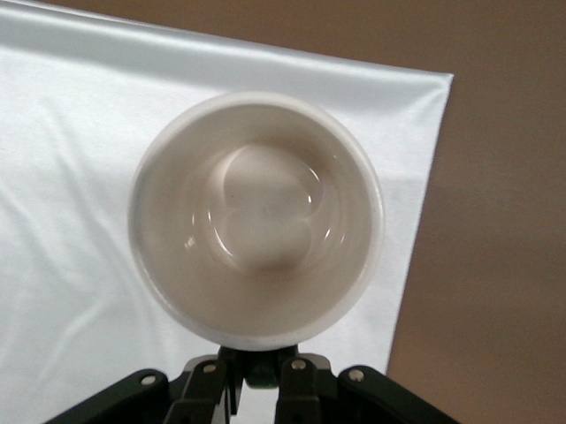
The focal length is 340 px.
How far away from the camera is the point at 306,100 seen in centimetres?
28.5

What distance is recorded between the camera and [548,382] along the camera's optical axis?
0.292m

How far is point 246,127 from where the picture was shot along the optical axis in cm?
16.1

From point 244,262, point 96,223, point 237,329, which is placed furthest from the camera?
point 96,223

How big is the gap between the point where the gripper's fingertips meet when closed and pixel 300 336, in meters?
0.033

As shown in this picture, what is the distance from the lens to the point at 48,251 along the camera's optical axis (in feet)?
1.016

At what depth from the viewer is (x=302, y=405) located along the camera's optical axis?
89 mm

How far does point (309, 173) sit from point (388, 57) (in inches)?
6.04

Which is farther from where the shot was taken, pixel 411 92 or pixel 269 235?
pixel 411 92

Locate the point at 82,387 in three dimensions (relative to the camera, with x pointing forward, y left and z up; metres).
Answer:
(0.317, 0.189, -0.163)

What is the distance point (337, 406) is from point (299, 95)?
240mm

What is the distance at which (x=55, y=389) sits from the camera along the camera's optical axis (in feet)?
1.046

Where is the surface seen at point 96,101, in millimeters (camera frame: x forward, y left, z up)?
(298, 165, 99)

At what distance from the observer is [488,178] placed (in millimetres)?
284

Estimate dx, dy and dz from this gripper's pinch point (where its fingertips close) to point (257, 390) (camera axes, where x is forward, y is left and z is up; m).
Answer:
(0.143, 0.014, -0.101)

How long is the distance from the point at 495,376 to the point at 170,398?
0.300m

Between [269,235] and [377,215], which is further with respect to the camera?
[269,235]

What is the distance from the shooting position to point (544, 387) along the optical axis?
29.2 centimetres

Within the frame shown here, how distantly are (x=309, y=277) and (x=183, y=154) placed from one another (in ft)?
0.306

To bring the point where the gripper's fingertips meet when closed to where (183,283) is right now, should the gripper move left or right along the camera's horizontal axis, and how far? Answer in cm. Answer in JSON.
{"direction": "left", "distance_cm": 3.2}

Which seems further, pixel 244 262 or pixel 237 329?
pixel 244 262

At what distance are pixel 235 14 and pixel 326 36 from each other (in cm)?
7.9

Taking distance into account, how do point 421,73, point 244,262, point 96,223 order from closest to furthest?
1. point 244,262
2. point 421,73
3. point 96,223

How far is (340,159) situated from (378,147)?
12.2cm

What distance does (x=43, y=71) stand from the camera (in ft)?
0.982

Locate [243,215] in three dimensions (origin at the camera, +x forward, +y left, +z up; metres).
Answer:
(0.199, 0.024, -0.002)

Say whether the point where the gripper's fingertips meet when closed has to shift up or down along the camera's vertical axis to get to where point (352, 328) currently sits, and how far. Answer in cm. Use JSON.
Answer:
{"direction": "down", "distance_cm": 4.1}
